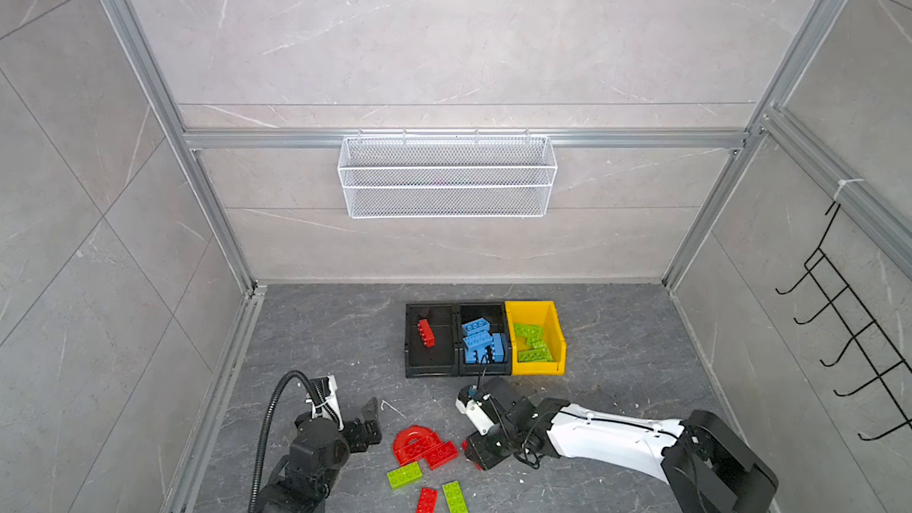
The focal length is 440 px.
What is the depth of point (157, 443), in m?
0.891
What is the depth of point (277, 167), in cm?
99.1
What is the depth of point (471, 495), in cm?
86.1
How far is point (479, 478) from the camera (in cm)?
89.0
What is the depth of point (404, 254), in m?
1.198
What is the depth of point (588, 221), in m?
1.112
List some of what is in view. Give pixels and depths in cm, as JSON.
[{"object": "red lego", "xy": [426, 505], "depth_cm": 83.5}, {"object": "green lego", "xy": [530, 334], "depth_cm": 109.4}, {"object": "green lego", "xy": [536, 352], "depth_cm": 105.5}, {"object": "yellow plastic bin", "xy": [537, 336], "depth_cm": 110.6}, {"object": "white wire mesh basket", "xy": [372, 184], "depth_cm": 95.6}, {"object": "green lego", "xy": [406, 474], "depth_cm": 87.4}]
